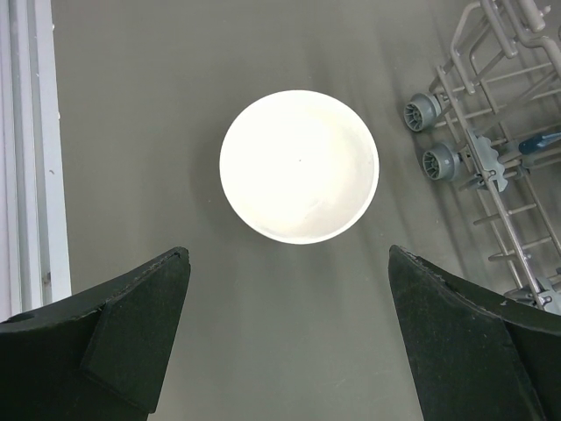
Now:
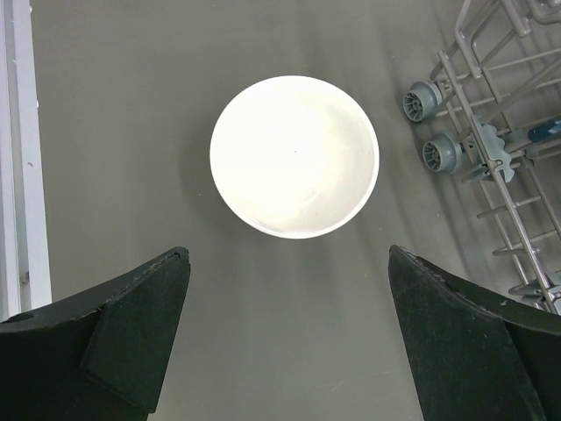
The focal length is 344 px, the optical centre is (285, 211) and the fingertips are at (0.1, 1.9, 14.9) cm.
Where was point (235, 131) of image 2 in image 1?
[243, 142]
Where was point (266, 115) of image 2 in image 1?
[273, 127]
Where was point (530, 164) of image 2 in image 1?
[526, 173]
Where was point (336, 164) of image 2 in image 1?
[338, 173]
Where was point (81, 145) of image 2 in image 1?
[99, 153]
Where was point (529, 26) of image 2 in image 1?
[516, 48]
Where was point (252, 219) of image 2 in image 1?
[259, 226]
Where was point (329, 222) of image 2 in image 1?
[332, 228]
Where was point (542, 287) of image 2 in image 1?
[533, 291]
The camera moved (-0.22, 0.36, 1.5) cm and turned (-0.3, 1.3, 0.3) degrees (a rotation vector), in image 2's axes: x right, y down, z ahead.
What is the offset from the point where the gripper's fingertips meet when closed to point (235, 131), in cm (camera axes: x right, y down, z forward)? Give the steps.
Same point in image 1: (243, 142)
Lens distortion: small
Corrected for the turn = (243, 142) rotated by (0.3, -1.3, -0.3) degrees = (235, 140)
Shift in y = 140 - 131 = 9 px, too small to triangulate
Depth: about 25.3 cm
Right of the camera = (x - centre x) * depth / focal length = (235 - 285) * 25.3 / 344 = -3.7 cm
Down from the camera = (y - centre y) * depth / focal length = (131 - 211) * 25.3 / 344 = -5.9 cm
Offset = (right, down, depth) - fingertips = (-3.7, -5.9, 25.3) - (0.1, 1.9, 14.9) = (-3.8, -7.8, 10.4) cm
Between the fingers? no
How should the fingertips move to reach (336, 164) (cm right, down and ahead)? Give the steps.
Same point in image 1: (338, 173)
Lens distortion: small
Corrected for the turn = (338, 173) rotated by (0.3, -1.3, -0.3) degrees = (330, 171)
Shift in y = 171 - 164 = 7 px, too small to triangulate
Depth: about 26.7 cm
Right of the camera = (x - centre x) * depth / focal length = (336 - 285) * 26.7 / 344 = 4.0 cm
Down from the camera = (y - centre y) * depth / focal length = (164 - 211) * 26.7 / 344 = -3.6 cm
Offset = (right, down, depth) - fingertips = (4.0, -3.6, 26.7) - (0.1, 1.9, 14.9) = (3.9, -5.5, 11.8) cm
Between the fingers? no
